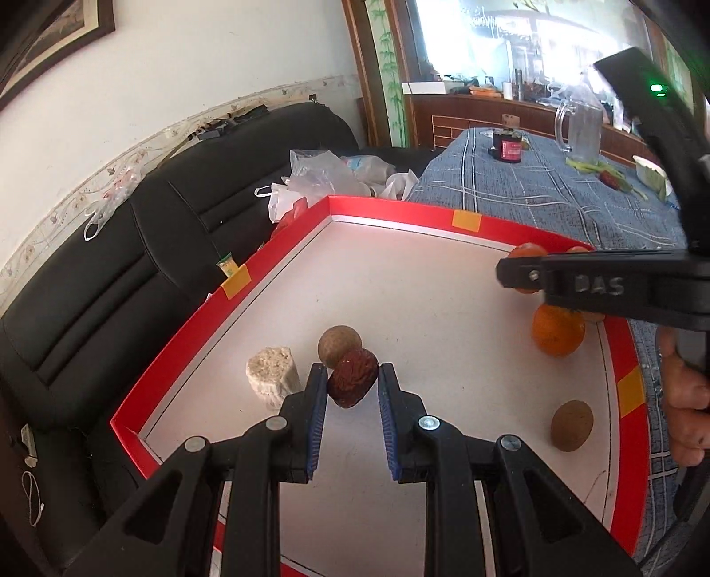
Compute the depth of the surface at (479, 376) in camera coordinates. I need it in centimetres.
13.1
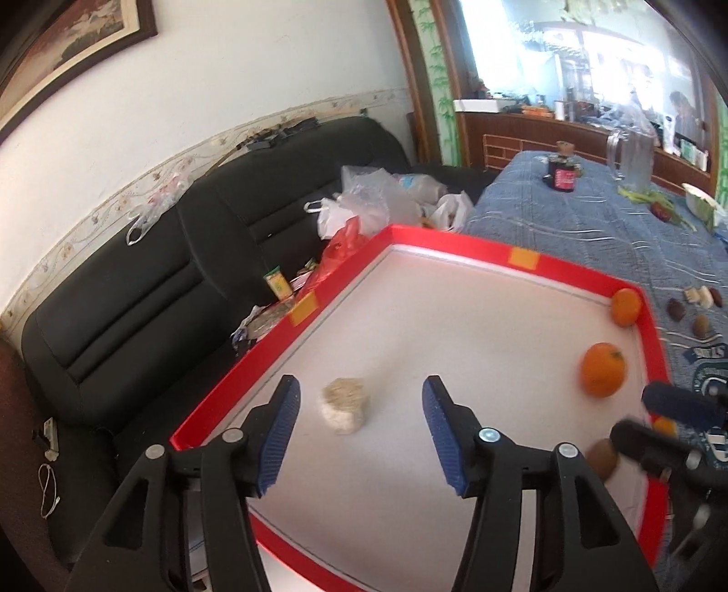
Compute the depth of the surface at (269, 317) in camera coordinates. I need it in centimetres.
79.6
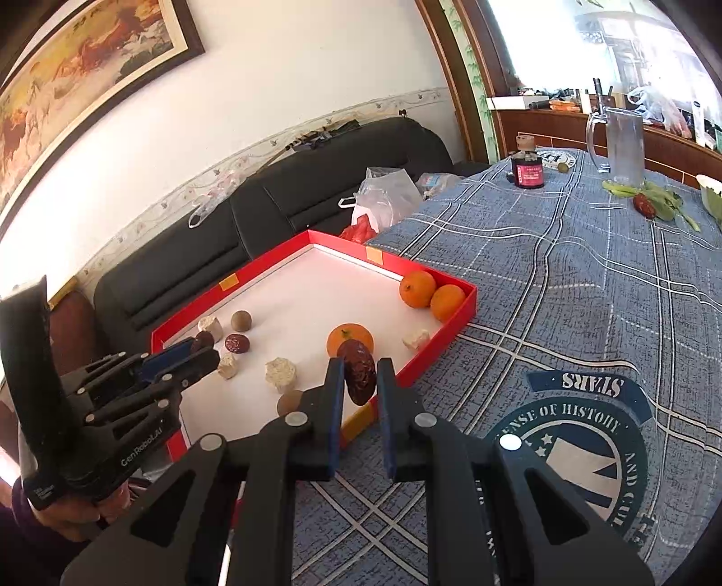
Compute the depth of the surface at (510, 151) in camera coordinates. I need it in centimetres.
105.0
